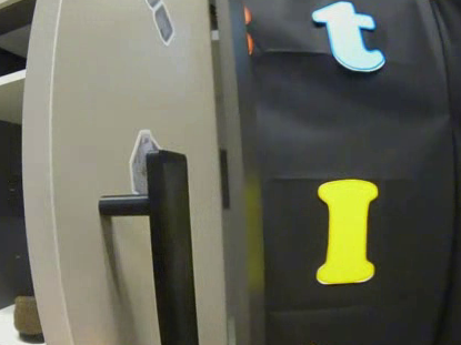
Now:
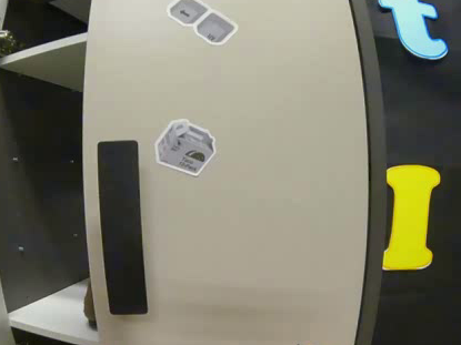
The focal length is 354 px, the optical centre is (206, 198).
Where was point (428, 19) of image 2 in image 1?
[364, 30]
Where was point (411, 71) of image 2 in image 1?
[345, 85]
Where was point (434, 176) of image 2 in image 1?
[371, 190]
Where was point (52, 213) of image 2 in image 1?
out of view
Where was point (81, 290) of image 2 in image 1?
[15, 307]
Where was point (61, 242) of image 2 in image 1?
[3, 264]
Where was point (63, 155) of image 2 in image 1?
[4, 184]
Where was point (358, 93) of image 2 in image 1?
[210, 125]
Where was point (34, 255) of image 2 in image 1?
out of view
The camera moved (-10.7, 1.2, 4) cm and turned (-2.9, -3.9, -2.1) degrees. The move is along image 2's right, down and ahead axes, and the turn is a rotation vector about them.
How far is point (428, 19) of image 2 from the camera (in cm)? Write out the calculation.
In image 1: (364, 30)
Lens distortion: too large to triangulate
Estimated depth ≈ 79.2 cm
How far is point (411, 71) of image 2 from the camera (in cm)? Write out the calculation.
In image 1: (345, 85)
Lens distortion: too large to triangulate
Estimated depth ≈ 81.6 cm
